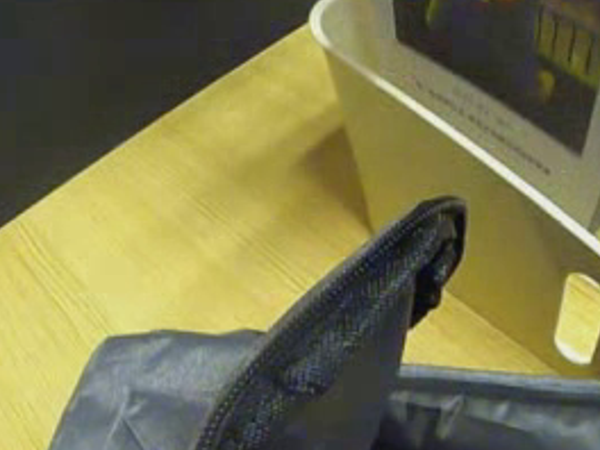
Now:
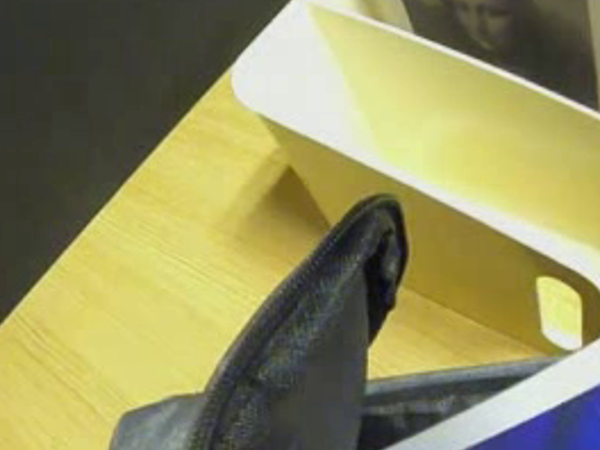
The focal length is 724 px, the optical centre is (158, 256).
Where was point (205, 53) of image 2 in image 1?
[276, 10]
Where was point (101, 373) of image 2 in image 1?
[90, 294]
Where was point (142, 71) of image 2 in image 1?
[211, 10]
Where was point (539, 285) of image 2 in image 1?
[568, 282]
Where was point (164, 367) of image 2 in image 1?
[157, 299]
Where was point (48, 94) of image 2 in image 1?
[115, 7]
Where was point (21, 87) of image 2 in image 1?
out of view
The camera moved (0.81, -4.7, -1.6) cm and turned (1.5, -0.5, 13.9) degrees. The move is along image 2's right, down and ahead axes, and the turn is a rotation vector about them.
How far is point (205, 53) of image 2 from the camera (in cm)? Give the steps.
Match in image 1: (276, 10)
Lens distortion: too large to triangulate
Depth by eye ≈ 64.5 cm
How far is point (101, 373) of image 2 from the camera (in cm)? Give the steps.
Match in image 1: (90, 294)
Lens distortion: too large to triangulate
Depth by eye ≈ 58.7 cm
